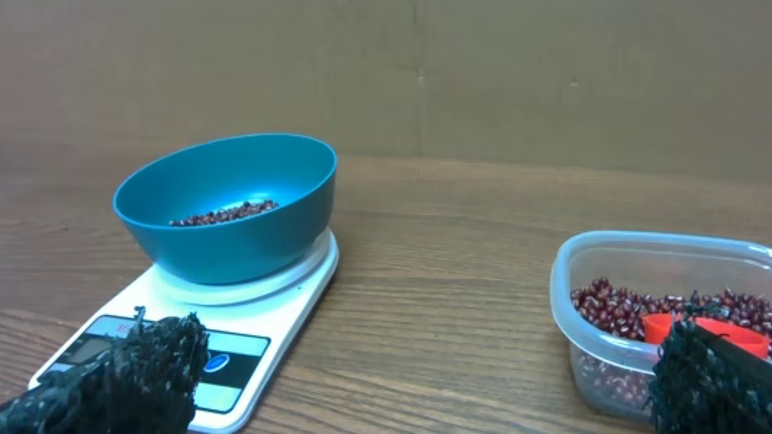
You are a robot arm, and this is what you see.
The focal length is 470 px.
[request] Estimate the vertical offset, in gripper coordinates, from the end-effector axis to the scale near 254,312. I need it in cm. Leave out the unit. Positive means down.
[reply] 16.7
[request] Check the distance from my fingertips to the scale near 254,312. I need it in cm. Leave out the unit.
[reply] 29.1
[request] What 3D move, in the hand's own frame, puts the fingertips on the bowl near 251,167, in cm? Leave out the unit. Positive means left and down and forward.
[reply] (17.9, 11.4, 33.9)
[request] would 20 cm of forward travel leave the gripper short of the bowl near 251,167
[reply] Yes
